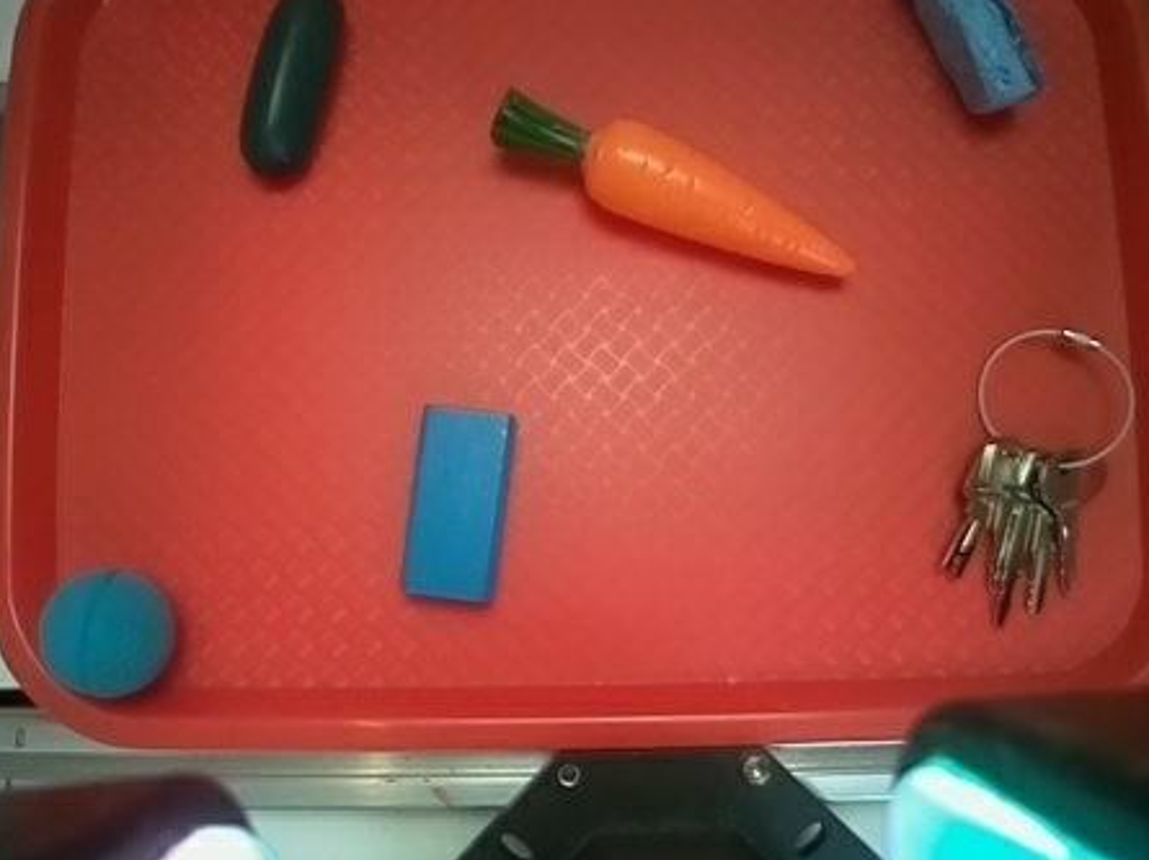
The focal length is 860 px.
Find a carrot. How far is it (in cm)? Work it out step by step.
Location: (685, 187)
Opposite edges: (499, 111), (850, 271)
Size in the image = sqrt((850 - 499)^2 + (271 - 111)^2) = 386 px
Actual size ≈ 12.6 cm
Depth = focal length * actual size / size in the image = 860 * 12.6 / 386 = 28.1 cm
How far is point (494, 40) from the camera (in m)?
0.293
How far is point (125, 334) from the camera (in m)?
0.286
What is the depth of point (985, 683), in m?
0.281
